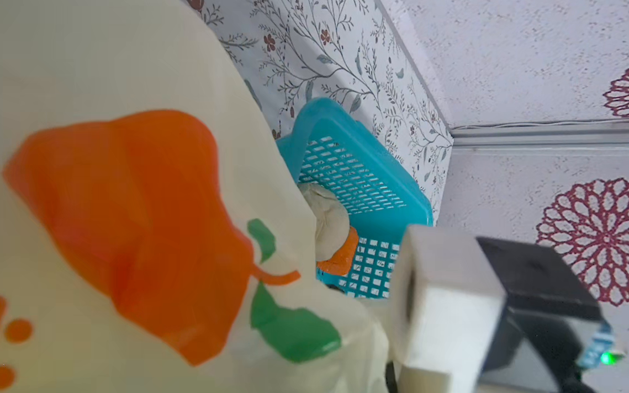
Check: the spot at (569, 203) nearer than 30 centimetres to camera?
No.

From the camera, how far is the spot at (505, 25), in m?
I'd estimate 0.544 metres.

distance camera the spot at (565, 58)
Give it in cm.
Roughly 56.6 centimetres from the viewpoint.

